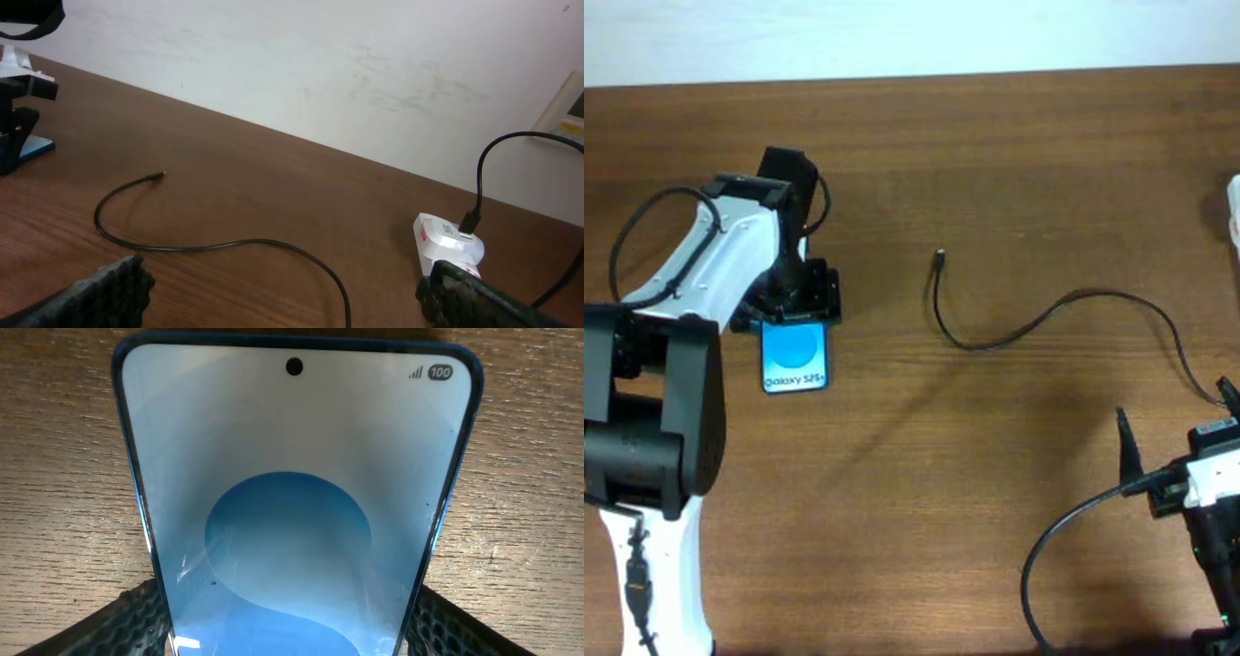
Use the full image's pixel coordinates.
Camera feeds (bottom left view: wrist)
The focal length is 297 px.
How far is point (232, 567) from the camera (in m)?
0.08
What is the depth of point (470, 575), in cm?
9.4
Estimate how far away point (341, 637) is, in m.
0.09
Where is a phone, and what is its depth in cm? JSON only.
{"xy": [292, 465], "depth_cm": 6.7}
